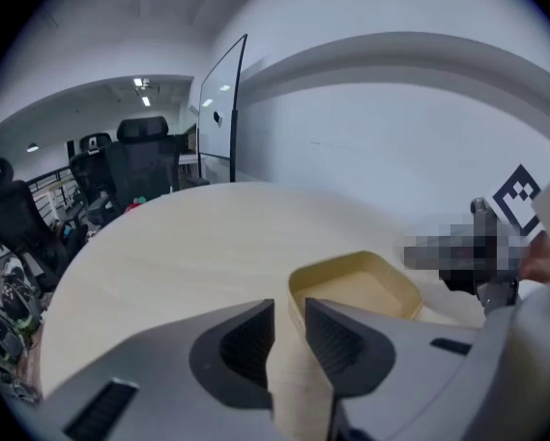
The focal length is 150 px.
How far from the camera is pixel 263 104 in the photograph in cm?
106.8

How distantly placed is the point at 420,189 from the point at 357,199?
0.979 ft

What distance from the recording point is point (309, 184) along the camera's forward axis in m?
0.885

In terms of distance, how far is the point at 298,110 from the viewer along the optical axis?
32.30 inches

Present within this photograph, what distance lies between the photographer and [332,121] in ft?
2.198

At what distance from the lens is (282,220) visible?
38.7 centimetres

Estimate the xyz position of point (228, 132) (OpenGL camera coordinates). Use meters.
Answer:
(-0.319, 0.599, -0.898)

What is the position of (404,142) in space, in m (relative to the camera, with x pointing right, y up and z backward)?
(0.522, 0.334, -0.432)

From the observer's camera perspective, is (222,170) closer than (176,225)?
No

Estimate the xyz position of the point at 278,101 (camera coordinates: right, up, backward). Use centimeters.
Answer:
(1.3, 89.2, -92.5)

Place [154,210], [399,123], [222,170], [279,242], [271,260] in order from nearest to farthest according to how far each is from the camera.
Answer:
[271,260], [279,242], [154,210], [399,123], [222,170]

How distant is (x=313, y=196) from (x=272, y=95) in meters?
0.980

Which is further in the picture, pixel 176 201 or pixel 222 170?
pixel 222 170

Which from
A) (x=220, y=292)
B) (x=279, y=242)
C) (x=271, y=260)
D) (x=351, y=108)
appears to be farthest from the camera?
(x=351, y=108)

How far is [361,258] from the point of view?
19.8cm

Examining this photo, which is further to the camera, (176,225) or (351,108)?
(351,108)

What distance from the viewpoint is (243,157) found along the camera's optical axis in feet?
4.849

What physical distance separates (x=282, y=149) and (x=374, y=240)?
909 mm

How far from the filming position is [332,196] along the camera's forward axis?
0.641 meters

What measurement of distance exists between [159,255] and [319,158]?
843mm

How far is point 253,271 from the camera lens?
21.8 centimetres

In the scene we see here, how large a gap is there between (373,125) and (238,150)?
1.369m

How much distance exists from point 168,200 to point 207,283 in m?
0.390
